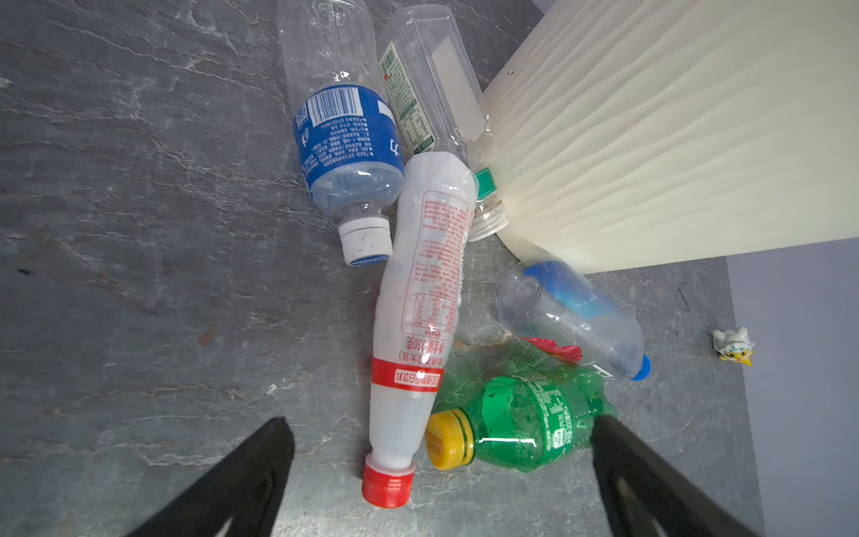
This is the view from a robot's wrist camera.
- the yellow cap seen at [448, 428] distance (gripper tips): 102 mm
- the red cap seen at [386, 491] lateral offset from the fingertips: left by 27 mm
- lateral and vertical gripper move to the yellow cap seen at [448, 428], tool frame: right by 10 mm, then down by 80 mm
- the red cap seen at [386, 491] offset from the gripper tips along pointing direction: 39 mm
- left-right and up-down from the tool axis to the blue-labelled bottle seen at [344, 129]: left by 48 mm, then up by 75 mm
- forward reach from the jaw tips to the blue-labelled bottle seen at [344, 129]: 119 mm
